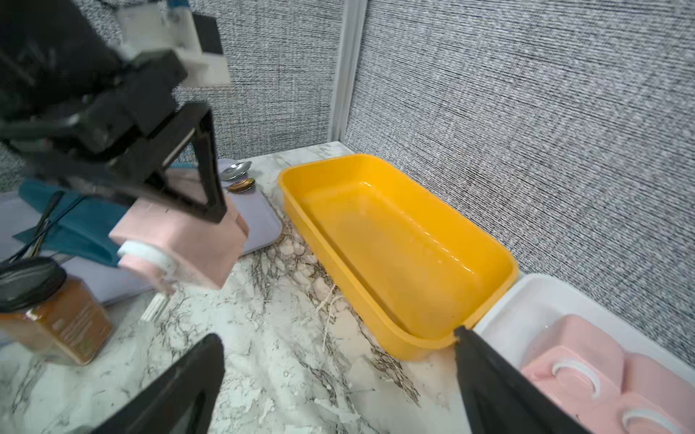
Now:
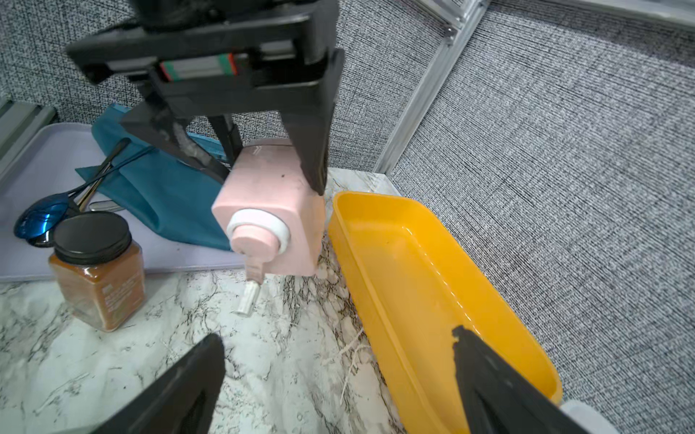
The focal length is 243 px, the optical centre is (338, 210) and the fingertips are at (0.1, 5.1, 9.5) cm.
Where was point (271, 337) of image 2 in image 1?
[247, 318]
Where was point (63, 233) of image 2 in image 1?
out of view
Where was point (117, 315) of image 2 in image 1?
[85, 347]
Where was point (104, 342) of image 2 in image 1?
[83, 375]
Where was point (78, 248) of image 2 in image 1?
[9, 296]
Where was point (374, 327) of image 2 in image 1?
[344, 283]
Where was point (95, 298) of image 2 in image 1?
[52, 337]
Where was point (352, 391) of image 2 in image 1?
[333, 337]
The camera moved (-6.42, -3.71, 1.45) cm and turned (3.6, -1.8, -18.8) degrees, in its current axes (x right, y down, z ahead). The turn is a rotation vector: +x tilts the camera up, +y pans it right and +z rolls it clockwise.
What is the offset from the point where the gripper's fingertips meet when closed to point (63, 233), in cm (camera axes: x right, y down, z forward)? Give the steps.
Same point in image 1: out of view, so can't triangulate
Depth ~ 18.1 cm
Right of the camera = (x - centre x) * depth / focal length = (63 - 338) * 18.1 / 243 = -20.5 cm
Down from the camera = (y - centre y) * depth / focal length = (233 - 210) * 18.1 / 243 = 1.7 cm
Offset = (right, down, depth) - fingertips = (-20.5, 1.7, 18.1) - (0.1, 5.1, 9.5) = (-20.6, -3.4, 8.6) cm
Would the fingertips close on that exact spot? no
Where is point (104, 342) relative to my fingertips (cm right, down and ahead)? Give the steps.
Same point in image 1: (83, 375)
Lens distortion: small, but non-square pixels can throw off triangulation
Depth ~ 22.9 cm
Right of the camera ~ -22.1 cm
Down from the camera ~ 11.6 cm
Offset = (right, down, depth) - fingertips = (-22.1, 11.6, 22.9) - (0.1, 5.1, 9.5) = (-22.2, 6.5, 13.4) cm
Would the fingertips close on that exact spot? no
